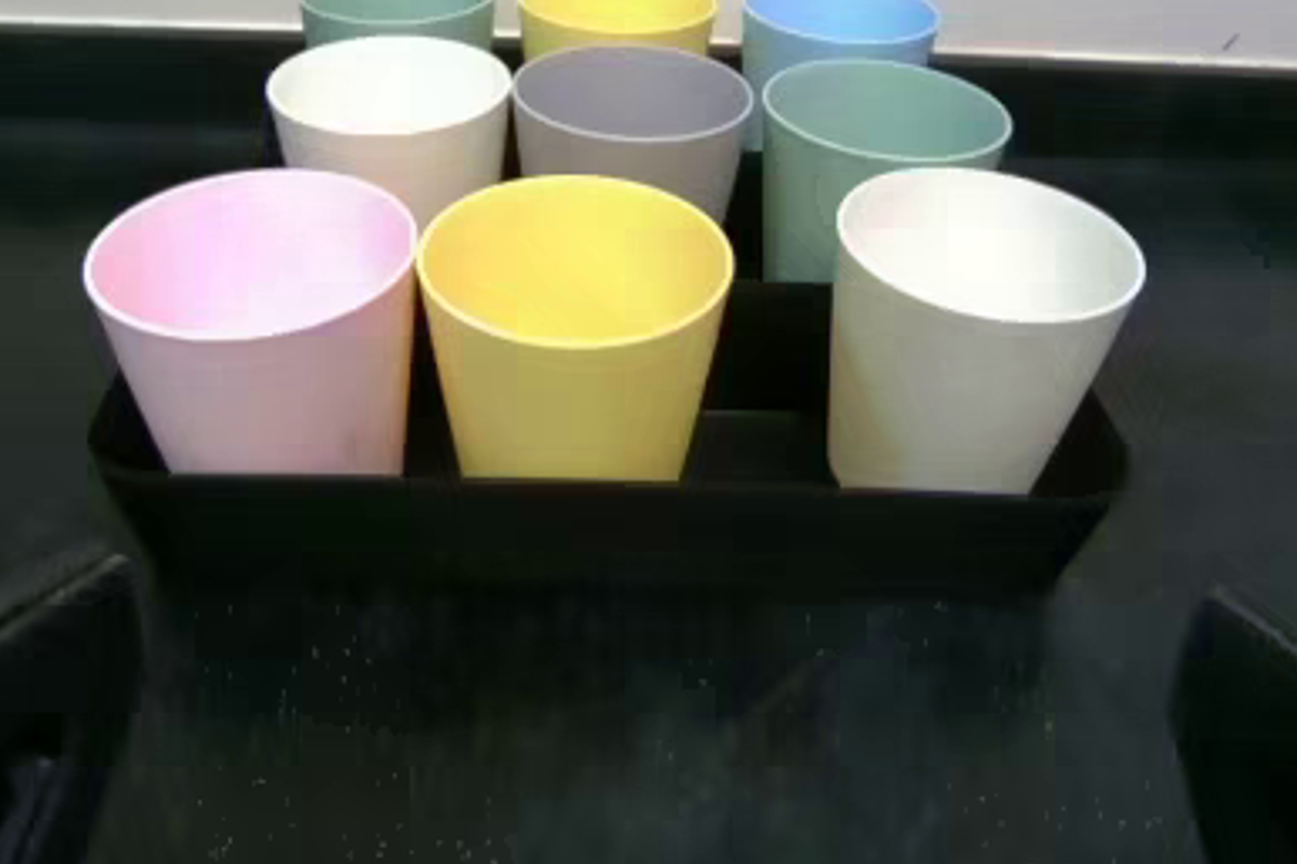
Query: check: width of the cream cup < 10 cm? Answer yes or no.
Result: yes
